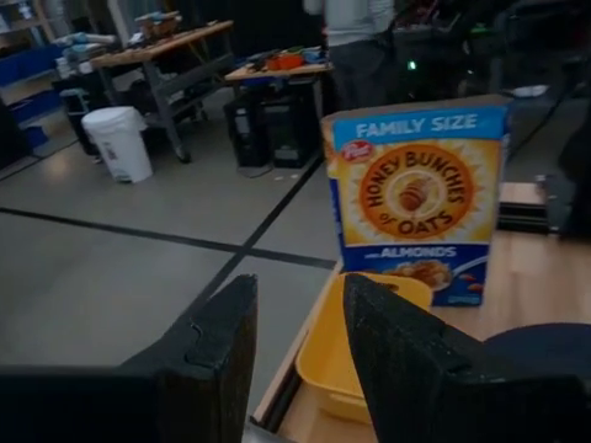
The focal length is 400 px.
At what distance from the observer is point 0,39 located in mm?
4726

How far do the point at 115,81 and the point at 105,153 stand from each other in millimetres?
798

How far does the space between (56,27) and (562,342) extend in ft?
19.45

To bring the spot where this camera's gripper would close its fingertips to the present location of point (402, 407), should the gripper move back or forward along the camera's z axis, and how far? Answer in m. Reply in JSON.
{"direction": "back", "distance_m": 0.036}

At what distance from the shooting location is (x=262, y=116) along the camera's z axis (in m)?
3.08

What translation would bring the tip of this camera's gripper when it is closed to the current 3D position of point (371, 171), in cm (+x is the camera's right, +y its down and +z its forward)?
(9.7, -8.7, 43.0)

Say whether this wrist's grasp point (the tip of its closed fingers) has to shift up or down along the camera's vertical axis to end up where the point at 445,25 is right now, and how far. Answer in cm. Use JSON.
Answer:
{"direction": "up", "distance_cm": 26.2}

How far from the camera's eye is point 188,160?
370.7 cm

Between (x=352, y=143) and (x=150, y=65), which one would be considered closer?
(x=352, y=143)

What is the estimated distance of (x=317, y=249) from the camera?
222.8cm

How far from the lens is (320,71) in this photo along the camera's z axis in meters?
2.83

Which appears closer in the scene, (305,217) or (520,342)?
(520,342)

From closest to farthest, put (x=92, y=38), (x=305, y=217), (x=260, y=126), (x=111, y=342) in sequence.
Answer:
(x=111, y=342), (x=305, y=217), (x=260, y=126), (x=92, y=38)

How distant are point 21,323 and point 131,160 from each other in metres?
1.72

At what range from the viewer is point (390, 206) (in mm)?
561

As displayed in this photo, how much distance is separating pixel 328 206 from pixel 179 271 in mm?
1021

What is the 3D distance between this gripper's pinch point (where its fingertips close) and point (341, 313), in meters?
0.54

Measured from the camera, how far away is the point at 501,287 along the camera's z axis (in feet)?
2.14

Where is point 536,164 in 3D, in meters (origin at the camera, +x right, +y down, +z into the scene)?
(1.512, -0.360, 2.587)

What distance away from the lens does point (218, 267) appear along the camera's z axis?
2.23m

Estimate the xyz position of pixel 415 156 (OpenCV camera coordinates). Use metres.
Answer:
(0.152, -0.082, 0.519)

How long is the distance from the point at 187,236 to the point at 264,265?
66.4 centimetres

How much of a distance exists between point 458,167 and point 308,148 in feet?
9.05

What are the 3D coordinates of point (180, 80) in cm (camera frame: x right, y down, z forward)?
(-105.1, -128.3, 357.4)

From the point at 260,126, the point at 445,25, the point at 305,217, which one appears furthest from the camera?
the point at 260,126

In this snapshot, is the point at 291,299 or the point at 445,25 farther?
the point at 291,299

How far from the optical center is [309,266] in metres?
2.11
